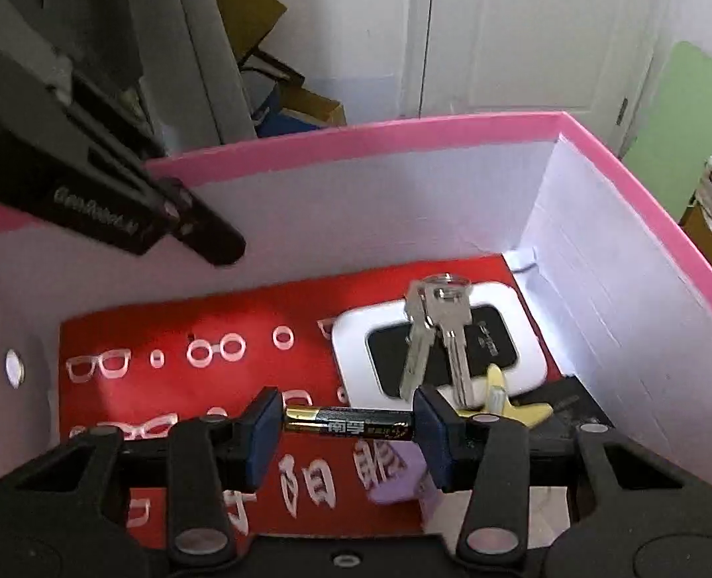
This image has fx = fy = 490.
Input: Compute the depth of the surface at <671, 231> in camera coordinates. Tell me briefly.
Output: Maybe 176 millimetres.
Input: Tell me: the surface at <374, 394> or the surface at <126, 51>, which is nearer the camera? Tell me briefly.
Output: The surface at <374, 394>, it seems.
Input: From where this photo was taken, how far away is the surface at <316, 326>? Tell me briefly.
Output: Maybe 247 millimetres.
